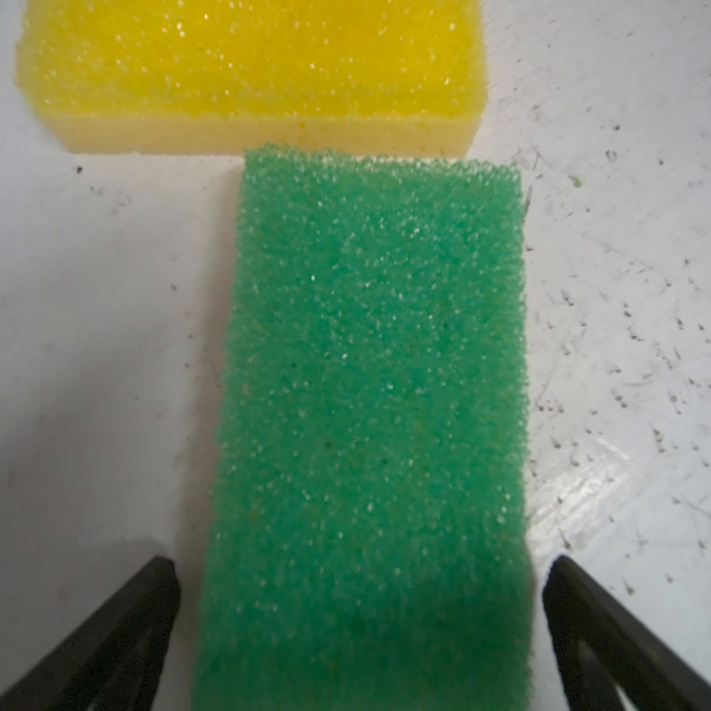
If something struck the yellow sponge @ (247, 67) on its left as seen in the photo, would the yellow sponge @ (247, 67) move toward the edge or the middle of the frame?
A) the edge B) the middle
B
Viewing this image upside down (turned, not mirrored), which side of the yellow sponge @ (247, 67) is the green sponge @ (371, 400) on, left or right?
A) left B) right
A
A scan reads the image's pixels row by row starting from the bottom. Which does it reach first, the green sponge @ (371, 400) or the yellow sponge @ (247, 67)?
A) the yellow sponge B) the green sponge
B
